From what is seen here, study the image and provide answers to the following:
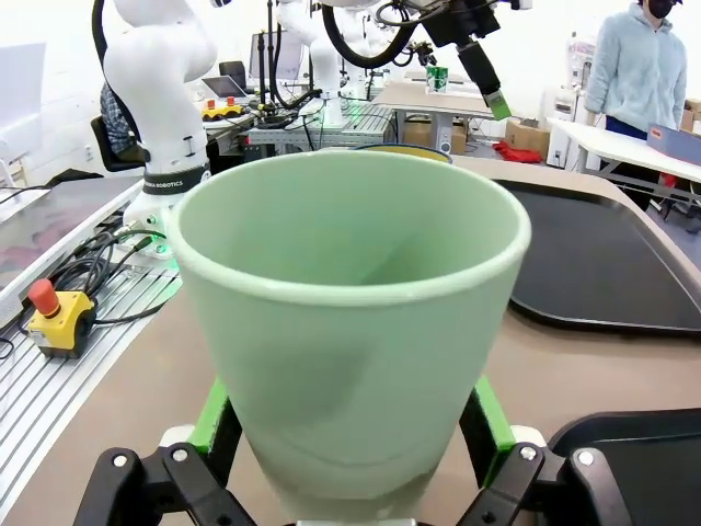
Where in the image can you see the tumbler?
(348, 318)

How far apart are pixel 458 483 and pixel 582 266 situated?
0.291 meters

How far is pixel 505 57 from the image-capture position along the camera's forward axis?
3.880 m

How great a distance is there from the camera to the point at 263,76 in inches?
74.70

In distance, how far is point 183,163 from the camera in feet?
1.926

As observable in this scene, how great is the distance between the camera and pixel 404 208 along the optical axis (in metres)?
0.118

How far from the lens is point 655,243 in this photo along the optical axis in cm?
41.6

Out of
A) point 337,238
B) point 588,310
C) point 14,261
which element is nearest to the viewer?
point 337,238

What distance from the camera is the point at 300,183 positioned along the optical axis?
0.113 metres

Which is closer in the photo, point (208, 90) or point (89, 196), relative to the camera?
point (89, 196)

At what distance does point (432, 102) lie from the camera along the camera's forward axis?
1502 mm

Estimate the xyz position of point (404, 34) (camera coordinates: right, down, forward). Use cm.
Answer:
(7.3, -33.2, 48.2)

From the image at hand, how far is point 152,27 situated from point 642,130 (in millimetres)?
1793

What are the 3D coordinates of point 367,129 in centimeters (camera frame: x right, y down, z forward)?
(6.5, -60.5, 161.4)

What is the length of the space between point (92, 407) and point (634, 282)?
0.504 metres

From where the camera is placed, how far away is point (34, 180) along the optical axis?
1997mm

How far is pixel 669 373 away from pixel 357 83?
2.436m

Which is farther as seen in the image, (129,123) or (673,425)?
(129,123)
